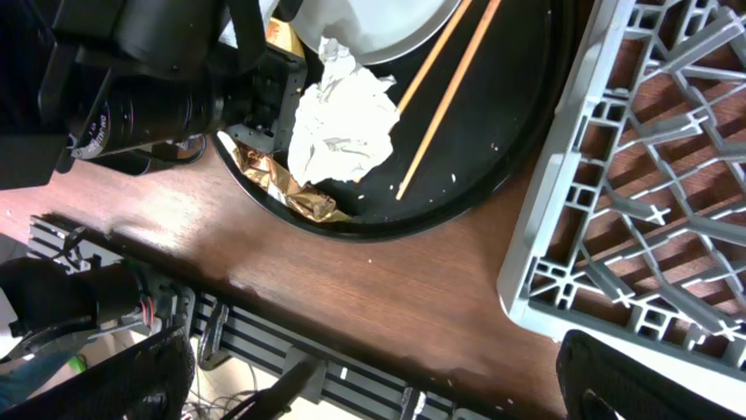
### What direction should the gripper shift laterally to get closer to the gold foil wrapper?
left

### Along the horizontal axis of the image, is the gold foil wrapper left or right of the big round black tray at (x=501, y=111)?
left

### Assess: does a 0.6 m forward motion of the gripper leave the fingertips short of the gold foil wrapper? (Y/N)
N

### On screen, must the gold foil wrapper move down or up to reach the big round black tray at (x=501, y=111)?
up

